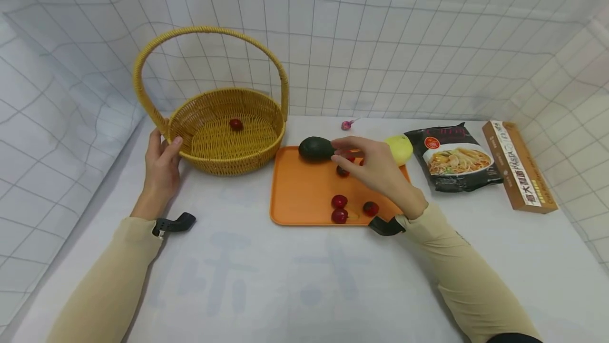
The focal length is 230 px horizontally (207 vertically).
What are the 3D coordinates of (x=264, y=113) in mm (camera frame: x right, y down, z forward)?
(-132, -171, 605)

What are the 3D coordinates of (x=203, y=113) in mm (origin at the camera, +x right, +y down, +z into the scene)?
(-280, -164, 577)

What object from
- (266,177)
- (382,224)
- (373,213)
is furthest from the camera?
(266,177)

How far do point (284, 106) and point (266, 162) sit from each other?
0.144 metres

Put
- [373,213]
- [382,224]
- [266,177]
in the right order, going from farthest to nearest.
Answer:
[266,177] > [373,213] > [382,224]

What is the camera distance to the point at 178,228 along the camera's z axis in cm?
41.9

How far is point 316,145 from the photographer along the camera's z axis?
50.9 centimetres

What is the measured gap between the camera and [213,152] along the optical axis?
53.3cm

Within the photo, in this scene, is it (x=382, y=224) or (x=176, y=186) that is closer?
(x=382, y=224)

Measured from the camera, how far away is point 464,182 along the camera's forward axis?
1.639 feet

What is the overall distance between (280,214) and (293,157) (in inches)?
6.15

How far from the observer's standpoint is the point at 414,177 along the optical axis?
523mm

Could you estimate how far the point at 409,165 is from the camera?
541mm

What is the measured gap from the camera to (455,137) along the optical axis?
535 millimetres

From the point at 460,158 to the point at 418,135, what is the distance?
4.30 inches

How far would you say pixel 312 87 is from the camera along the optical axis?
0.562 metres

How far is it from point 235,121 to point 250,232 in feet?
0.978

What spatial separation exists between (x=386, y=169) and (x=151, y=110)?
0.428 metres

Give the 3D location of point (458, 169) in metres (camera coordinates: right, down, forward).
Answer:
(0.316, -0.005, 0.500)

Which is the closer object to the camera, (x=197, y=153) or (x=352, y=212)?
(x=352, y=212)

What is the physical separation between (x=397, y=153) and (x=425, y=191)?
125 mm

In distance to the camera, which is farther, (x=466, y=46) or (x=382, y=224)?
(x=466, y=46)

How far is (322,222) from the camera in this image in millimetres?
454
